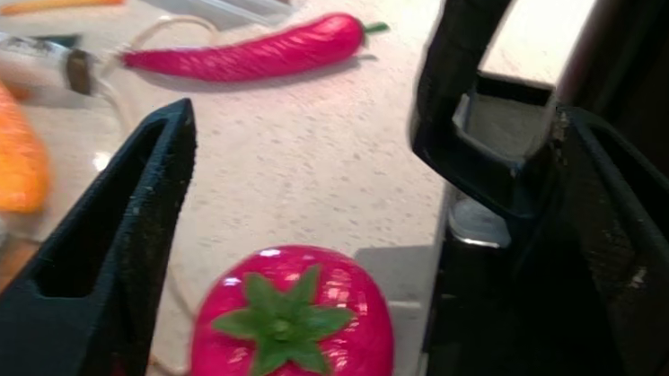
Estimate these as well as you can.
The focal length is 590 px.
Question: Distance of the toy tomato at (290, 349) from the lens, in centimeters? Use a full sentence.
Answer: From the viewpoint of this photo, the toy tomato at (290, 349) is 19.4 cm away.

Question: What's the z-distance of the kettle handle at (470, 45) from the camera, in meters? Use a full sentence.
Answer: Measured from the camera, the kettle handle at (470, 45) is 0.205 m away.

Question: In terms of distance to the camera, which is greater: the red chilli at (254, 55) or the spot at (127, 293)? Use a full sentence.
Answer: Checking the red chilli at (254, 55) against the spot at (127, 293), the farther from the camera turns out to be the red chilli at (254, 55).

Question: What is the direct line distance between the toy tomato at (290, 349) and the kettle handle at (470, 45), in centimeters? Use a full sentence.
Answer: The 3D distance between the toy tomato at (290, 349) and the kettle handle at (470, 45) comes to 12.2 cm.

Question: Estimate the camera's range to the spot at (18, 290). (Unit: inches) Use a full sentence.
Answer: Measured from the camera, the spot at (18, 290) is 3.1 in away.

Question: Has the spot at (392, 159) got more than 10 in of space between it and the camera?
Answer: yes

